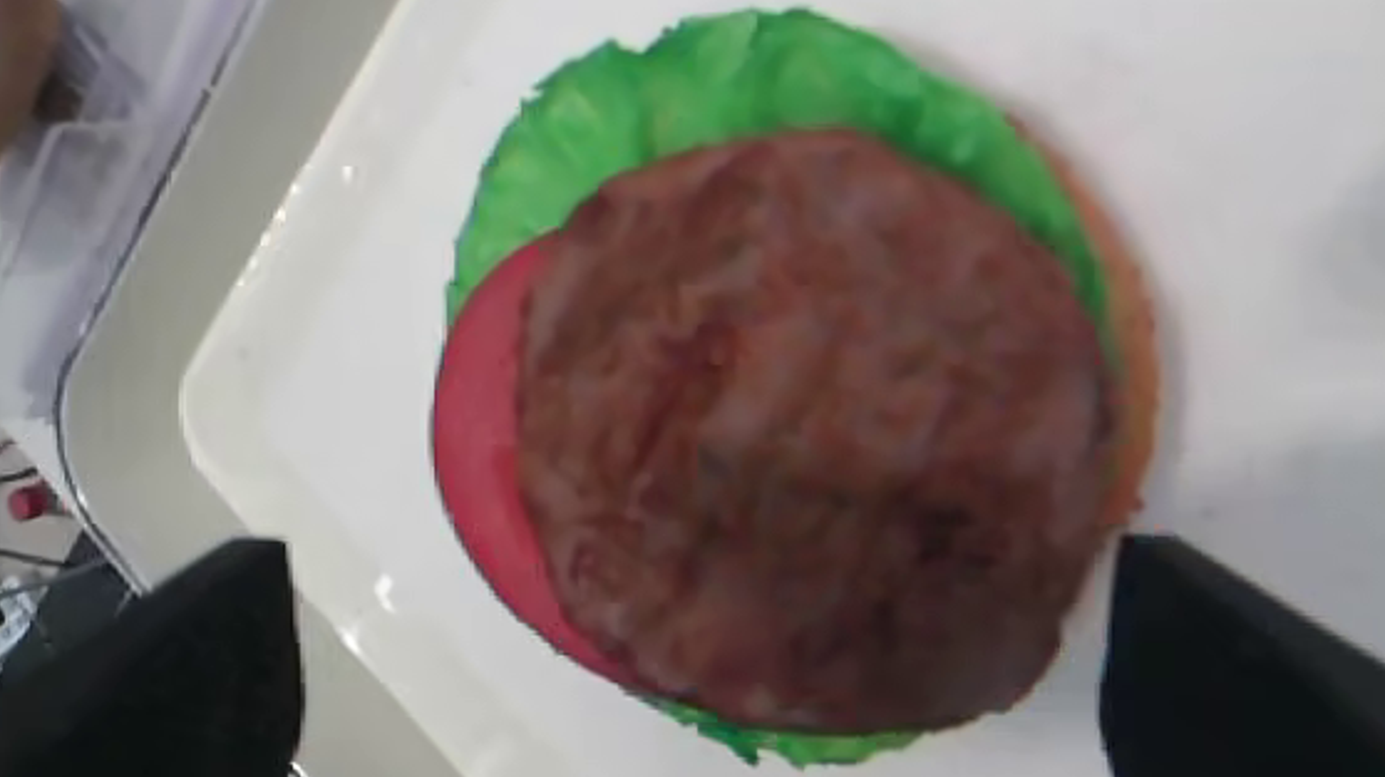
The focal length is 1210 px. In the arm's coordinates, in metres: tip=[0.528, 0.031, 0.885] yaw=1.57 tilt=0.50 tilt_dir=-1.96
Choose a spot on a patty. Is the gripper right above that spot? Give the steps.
Patty: at (825, 420)
Where the gripper would land: (949, 420)
Offset right in the picture ≈ 0.001 m
Offset up in the picture ≈ 0.014 m
Picture right, in the arm's axes = (cos(yaw), sin(yaw)) = (cos(1.57), sin(1.57)) = (0.001, 1.000)
Picture up, in the arm's axes = (-sin(yaw), cos(yaw)) = (-1.000, 0.001)
Move = offset right × picture right + offset up × picture up = 0.001 × (0.001, 1.000) + 0.014 × (-1.000, 0.001) = (-0.014, 0.001) m
New position = tip + move = (0.528, 0.031) + (-0.014, 0.001) = (0.514, 0.032) m
Length of the move = √((-0.014)² + 0.001²) = 0.014 m
Lined up (within 0.02 m)? 0.014 < 0.02, so yes
